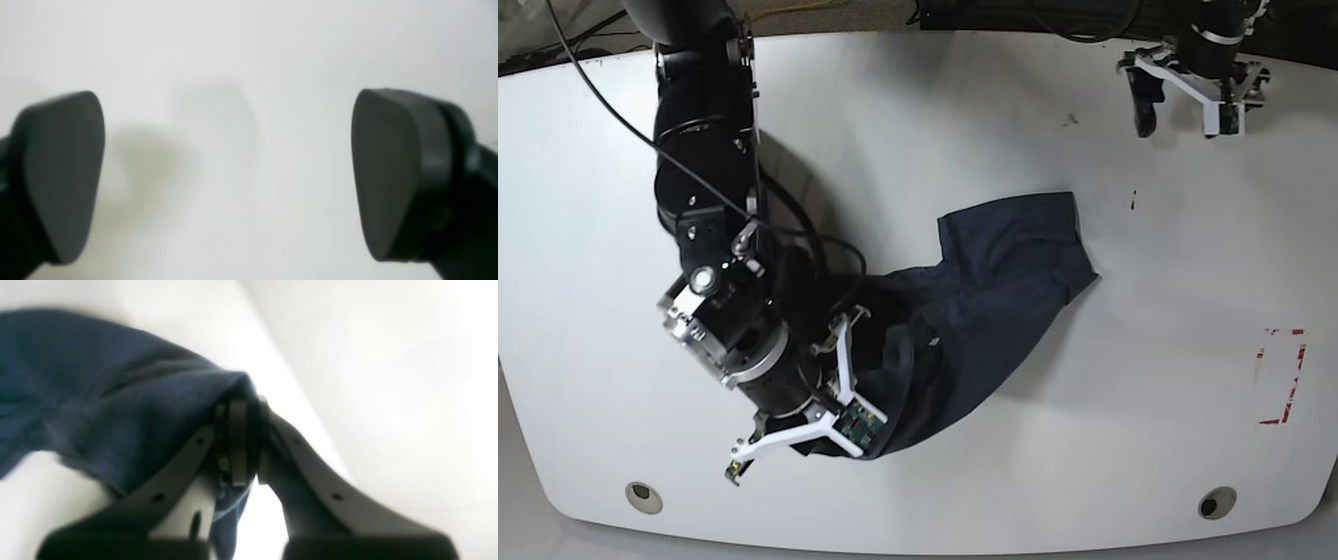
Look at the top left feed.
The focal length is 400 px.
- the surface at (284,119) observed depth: 17.7 centimeters
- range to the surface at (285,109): 17.8 centimeters
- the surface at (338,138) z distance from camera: 17.5 centimeters
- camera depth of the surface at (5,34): 19.0 centimeters
